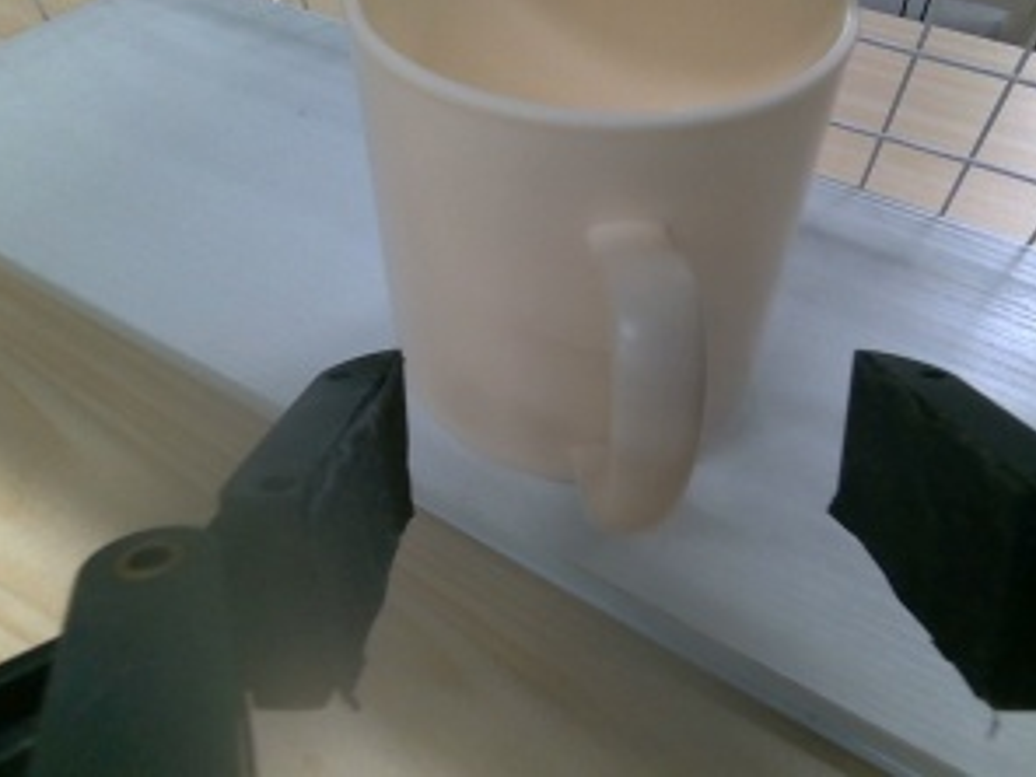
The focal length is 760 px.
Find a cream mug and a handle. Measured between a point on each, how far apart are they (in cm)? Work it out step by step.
Cream mug: pixel (624, 215), depth ≈ 11.0 cm
Handle: pixel (628, 470), depth ≈ 10.9 cm
Offset across the image ≈ 3.7 cm
Depth offset = 11.0 − 10.9 = 0.1 cm
Total distance = √(offset across the image² + depth offset²) = √(3.7² + 0.1²) = 3.7 cm
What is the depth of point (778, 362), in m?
0.190
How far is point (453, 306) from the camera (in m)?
0.134
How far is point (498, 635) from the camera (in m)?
0.160
